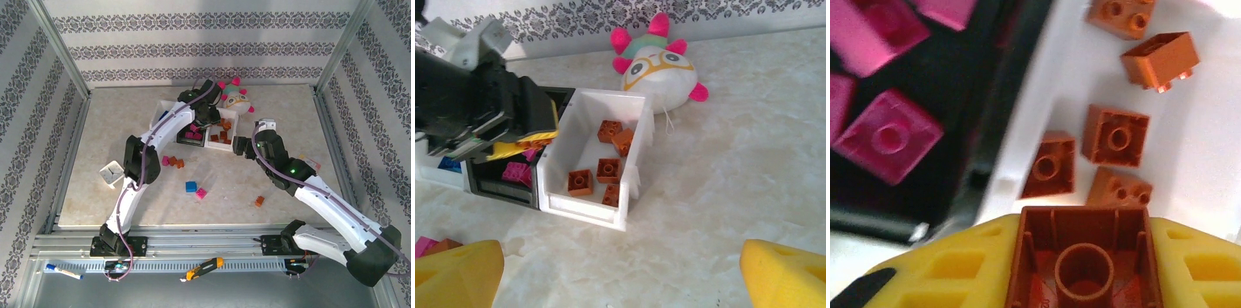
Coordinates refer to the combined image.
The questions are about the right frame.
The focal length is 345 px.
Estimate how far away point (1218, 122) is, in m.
0.18
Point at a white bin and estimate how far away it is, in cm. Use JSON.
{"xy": [1232, 85], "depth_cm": 18.5}
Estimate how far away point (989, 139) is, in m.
0.12
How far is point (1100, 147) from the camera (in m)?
0.20
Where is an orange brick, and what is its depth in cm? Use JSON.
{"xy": [1084, 233], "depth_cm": 9.2}
